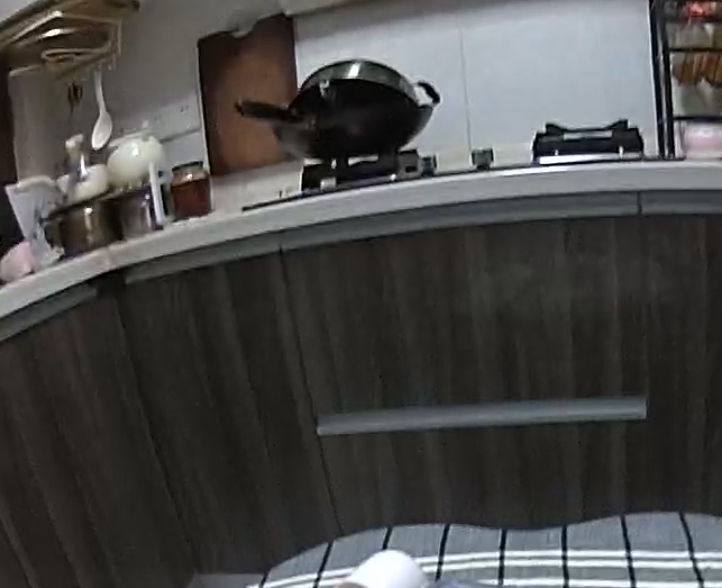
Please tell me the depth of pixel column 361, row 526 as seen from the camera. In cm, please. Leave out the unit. 128.0
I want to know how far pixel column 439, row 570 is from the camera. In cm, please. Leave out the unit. 61.7
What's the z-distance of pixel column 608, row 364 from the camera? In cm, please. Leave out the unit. 106.8
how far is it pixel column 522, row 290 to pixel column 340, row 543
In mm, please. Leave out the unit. 545
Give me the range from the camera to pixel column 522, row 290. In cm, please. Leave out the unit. 109.0
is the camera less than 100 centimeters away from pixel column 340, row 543 yes
